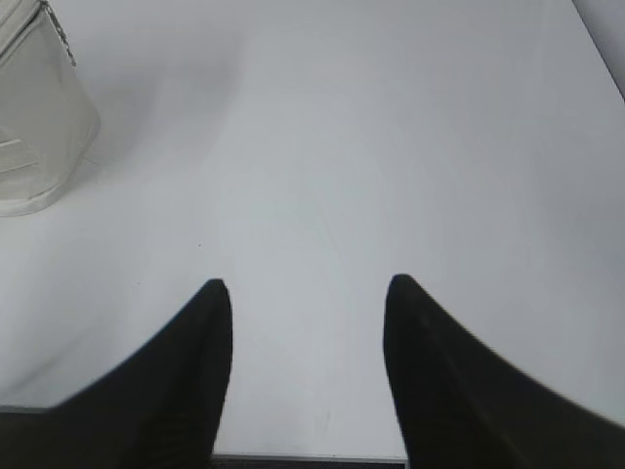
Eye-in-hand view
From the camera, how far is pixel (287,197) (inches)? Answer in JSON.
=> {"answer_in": 17.0}
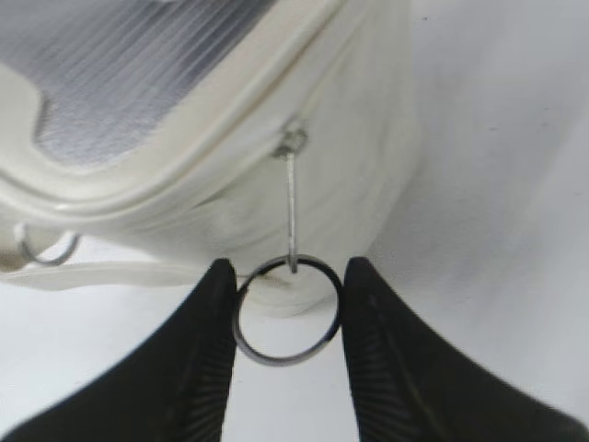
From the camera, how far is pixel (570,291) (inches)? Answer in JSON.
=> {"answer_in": 6.3}
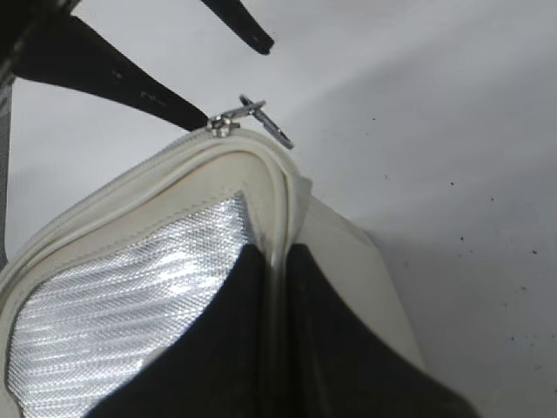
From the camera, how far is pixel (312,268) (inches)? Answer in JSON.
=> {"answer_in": 4.0}
